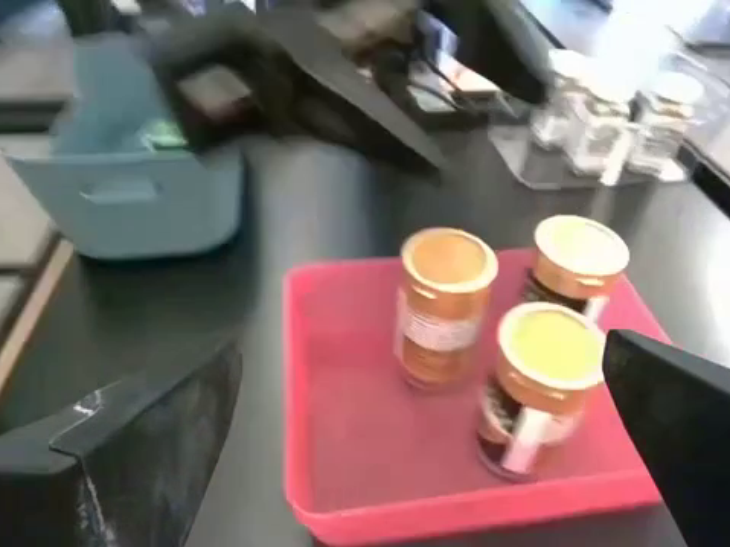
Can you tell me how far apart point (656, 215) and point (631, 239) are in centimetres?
6.3

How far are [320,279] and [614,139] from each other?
14.99 inches

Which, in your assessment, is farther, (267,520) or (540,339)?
(267,520)

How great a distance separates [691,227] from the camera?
0.518 metres

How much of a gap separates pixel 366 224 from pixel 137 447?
474mm

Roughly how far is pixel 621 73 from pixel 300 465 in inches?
20.73

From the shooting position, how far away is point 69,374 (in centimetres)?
39.8

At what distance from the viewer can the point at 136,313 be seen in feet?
1.464

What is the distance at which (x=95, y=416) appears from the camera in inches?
2.71

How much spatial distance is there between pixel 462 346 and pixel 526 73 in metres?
0.177

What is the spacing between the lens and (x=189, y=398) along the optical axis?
8.4 cm

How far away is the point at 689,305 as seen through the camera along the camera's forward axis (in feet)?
1.422

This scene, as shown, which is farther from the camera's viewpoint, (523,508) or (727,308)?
(727,308)

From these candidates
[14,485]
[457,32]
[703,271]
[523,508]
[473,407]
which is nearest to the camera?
[14,485]

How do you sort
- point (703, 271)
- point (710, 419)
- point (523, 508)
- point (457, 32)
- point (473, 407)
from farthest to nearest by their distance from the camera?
point (703, 271), point (473, 407), point (523, 508), point (457, 32), point (710, 419)

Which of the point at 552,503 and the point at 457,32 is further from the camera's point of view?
the point at 552,503

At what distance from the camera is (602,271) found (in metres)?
0.303

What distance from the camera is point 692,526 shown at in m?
0.080

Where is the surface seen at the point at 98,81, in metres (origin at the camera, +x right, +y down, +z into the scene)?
(-0.293, -0.212, 0.556)

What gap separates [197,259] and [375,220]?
0.614ft

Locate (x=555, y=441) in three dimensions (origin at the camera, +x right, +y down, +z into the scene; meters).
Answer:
(0.111, 0.098, 0.284)

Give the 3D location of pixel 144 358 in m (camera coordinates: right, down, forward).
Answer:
(-0.177, 0.068, 0.407)

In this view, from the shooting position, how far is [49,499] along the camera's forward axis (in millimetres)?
55
